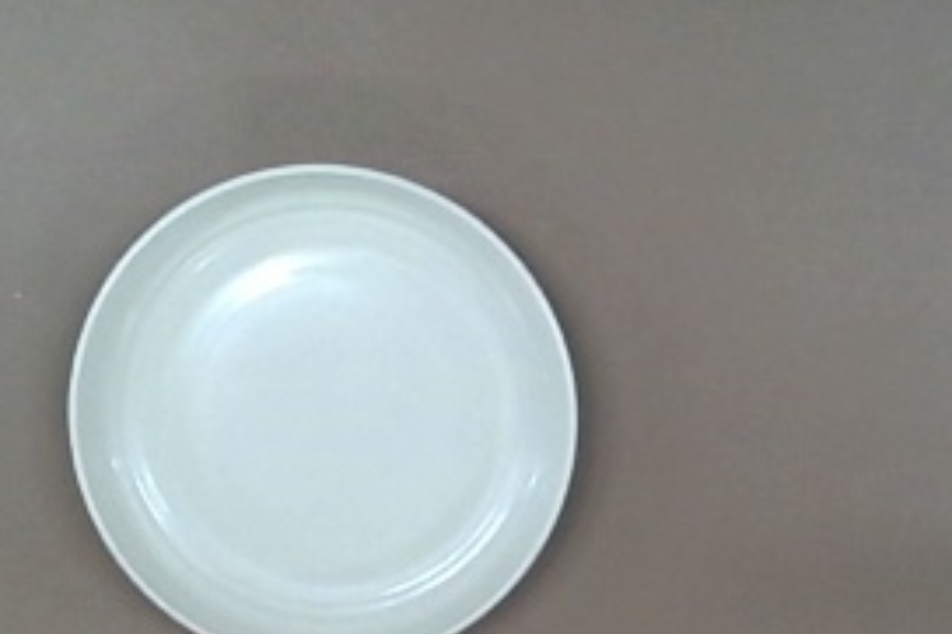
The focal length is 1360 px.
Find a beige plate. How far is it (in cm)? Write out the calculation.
Pixel: (323, 415)
Opposite edges: (68, 416), (579, 416)
Size in pixels = 579 − 68 = 511 px
Real size ≈ 20.0 cm
Distance = focal length × real size ÷ size in pixels = 1360 × 20.0 ÷ 511 = 53.2 cm
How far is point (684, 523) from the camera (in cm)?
56.3
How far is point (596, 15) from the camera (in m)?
0.527
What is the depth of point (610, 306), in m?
0.547
